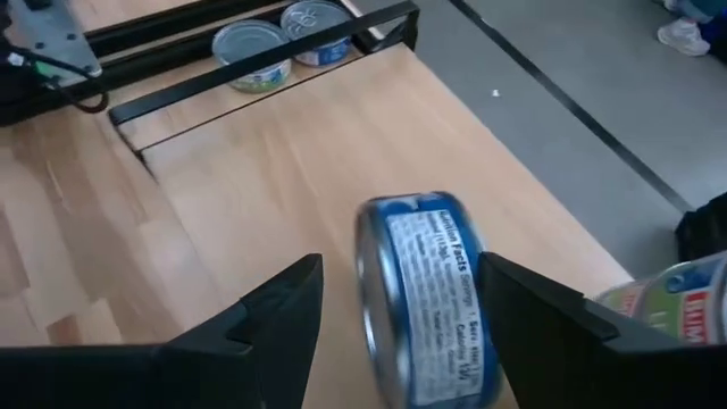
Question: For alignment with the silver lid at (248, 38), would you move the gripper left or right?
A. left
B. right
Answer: A

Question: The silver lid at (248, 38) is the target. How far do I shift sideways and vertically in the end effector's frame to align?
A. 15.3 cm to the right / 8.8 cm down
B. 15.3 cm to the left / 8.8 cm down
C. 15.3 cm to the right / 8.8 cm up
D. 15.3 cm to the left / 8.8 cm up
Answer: D

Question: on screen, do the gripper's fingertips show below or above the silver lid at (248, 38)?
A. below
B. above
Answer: A

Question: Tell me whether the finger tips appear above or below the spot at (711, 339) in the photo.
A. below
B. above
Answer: B

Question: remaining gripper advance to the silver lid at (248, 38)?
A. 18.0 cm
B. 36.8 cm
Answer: B

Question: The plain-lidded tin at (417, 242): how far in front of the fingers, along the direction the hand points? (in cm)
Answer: 1.0 cm

